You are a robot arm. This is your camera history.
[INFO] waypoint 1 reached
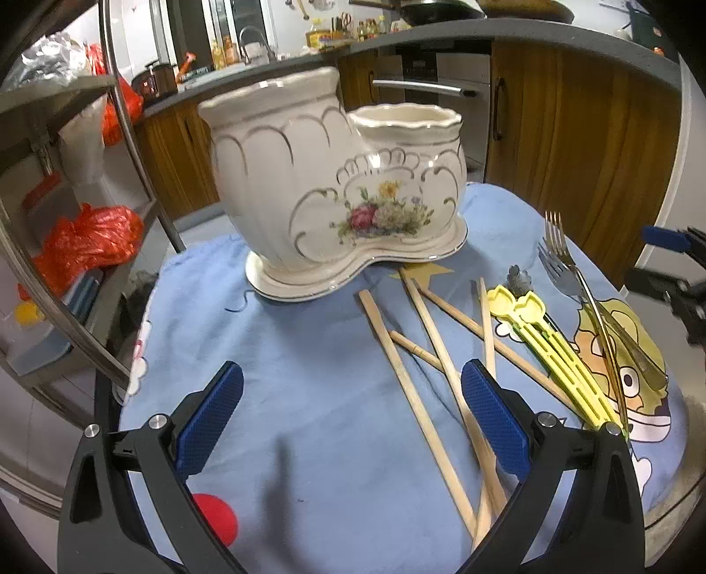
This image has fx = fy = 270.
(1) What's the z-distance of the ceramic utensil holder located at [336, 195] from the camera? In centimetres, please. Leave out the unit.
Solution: 14.1
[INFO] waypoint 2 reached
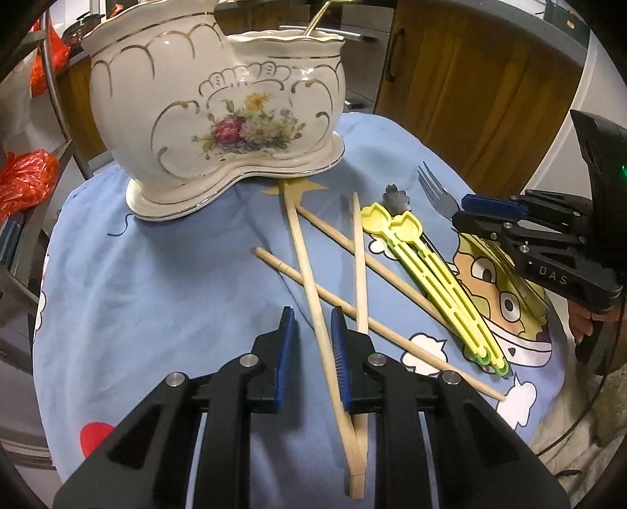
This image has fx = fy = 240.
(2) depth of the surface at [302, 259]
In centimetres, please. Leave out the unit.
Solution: 14.1
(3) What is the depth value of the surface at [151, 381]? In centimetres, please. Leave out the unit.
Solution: 9.5
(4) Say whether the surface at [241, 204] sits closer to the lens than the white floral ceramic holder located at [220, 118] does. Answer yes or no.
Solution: no
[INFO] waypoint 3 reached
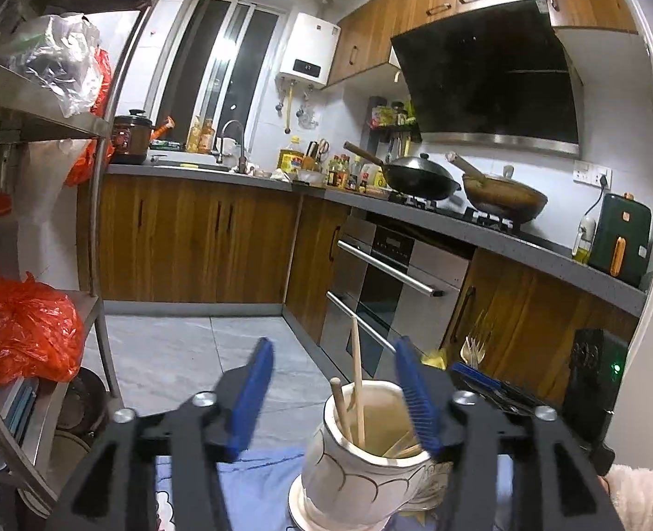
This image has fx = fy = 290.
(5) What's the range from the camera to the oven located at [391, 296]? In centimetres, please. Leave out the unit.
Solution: 86.6
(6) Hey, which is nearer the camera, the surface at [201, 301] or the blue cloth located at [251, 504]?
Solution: blue cloth located at [251, 504]
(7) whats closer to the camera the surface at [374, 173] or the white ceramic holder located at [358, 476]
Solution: white ceramic holder located at [358, 476]
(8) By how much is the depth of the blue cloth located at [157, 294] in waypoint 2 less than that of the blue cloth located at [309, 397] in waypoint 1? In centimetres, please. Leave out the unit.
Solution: 2.3
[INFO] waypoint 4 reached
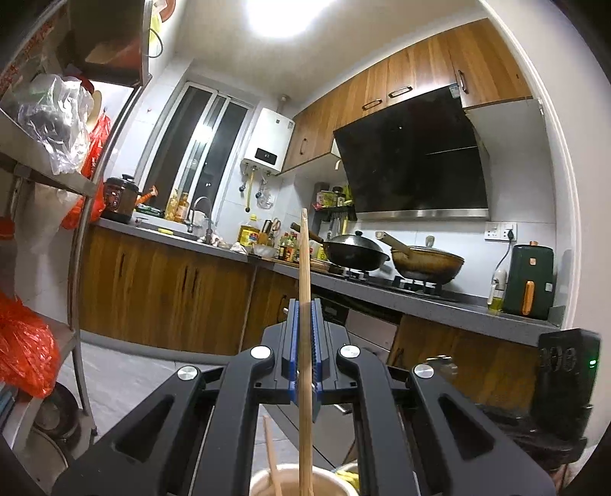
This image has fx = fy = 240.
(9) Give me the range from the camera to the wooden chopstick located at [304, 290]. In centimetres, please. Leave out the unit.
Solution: 13.1
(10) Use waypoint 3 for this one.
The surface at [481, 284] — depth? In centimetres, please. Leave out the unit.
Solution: 58.8
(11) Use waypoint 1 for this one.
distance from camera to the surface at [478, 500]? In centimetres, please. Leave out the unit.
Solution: 9.3
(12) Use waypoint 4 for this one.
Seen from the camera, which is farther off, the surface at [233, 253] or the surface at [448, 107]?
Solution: surface at [233, 253]
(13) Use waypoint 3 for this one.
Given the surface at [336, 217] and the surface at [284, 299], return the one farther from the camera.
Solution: surface at [284, 299]
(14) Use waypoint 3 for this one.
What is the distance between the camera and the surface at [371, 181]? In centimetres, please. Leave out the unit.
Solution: 170.2
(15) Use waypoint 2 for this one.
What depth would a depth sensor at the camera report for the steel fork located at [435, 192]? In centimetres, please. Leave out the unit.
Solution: 19.0
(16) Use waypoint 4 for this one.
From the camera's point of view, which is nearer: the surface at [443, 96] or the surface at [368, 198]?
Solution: surface at [443, 96]
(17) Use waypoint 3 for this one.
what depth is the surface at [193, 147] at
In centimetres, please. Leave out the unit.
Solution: 163.8
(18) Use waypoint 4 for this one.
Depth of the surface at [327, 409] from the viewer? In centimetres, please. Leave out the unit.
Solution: 69.8
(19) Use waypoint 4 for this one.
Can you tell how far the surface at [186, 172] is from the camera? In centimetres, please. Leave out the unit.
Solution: 179.8
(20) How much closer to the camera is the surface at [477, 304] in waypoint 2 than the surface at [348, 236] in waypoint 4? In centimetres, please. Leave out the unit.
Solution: 100.6
